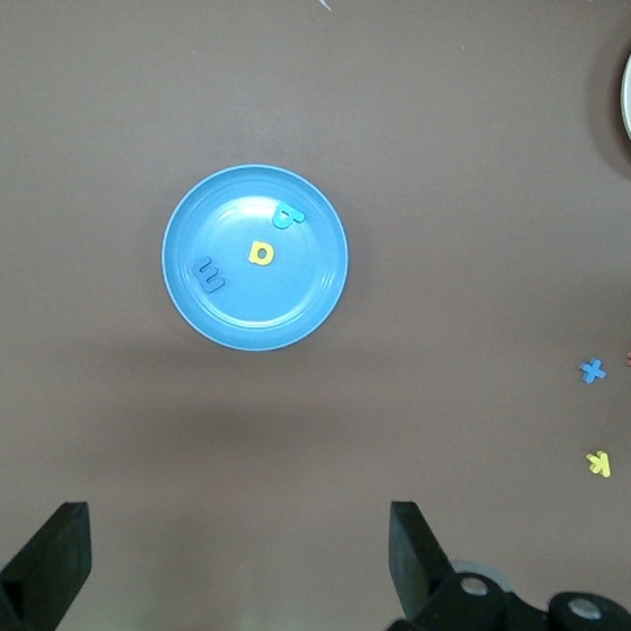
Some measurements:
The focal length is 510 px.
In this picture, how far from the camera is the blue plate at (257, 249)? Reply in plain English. 55.3 centimeters or so.
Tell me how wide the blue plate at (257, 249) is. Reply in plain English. Probably around 19.6 centimeters.
